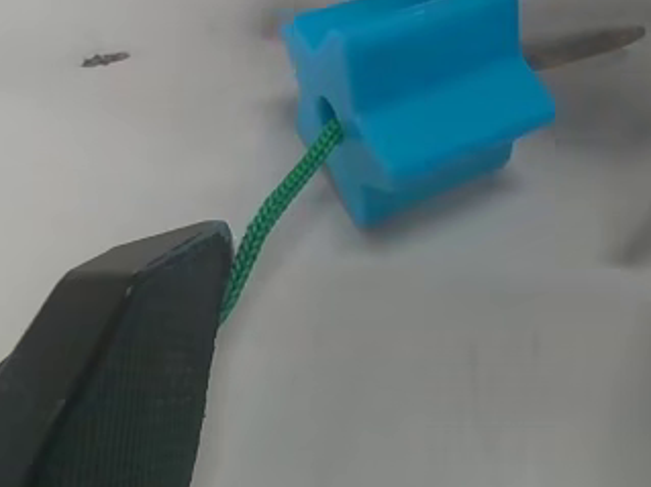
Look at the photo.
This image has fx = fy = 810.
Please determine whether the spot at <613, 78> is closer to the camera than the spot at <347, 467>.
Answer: no
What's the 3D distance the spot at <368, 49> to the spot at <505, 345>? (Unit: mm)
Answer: 46 millimetres
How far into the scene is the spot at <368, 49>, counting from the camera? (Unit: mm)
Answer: 103 millimetres
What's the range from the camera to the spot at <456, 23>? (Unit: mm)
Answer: 106 millimetres
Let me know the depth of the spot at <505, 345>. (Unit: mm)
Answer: 114 millimetres
